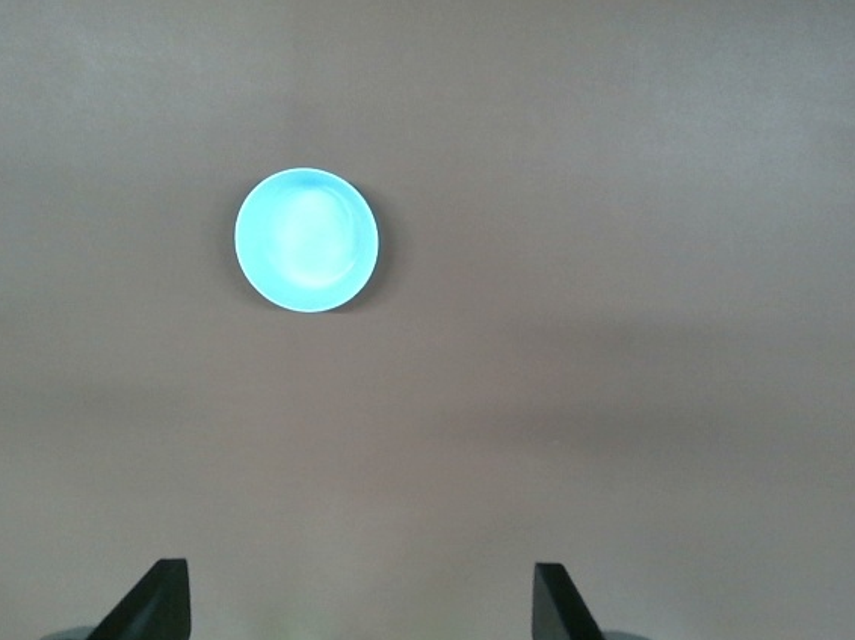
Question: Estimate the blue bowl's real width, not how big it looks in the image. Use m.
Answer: 0.124 m

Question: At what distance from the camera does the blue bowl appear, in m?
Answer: 0.530 m

